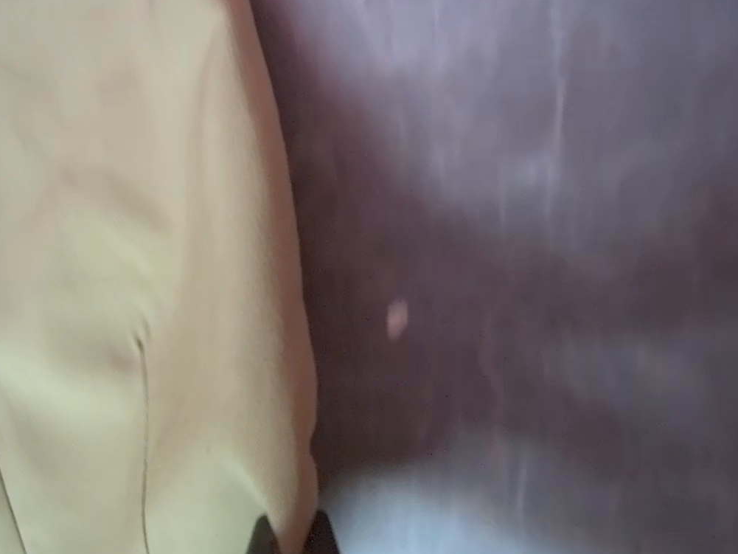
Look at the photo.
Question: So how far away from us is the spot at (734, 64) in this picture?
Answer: Depth: 5.1 in.

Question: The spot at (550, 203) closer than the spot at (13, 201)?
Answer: yes

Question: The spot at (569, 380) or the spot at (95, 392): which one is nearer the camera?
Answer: The spot at (569, 380) sits closer.

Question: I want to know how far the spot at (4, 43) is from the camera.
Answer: The spot at (4, 43) sits about 7.7 in away.

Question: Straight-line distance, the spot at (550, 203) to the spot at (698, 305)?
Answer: Straight line: 1.5 in.

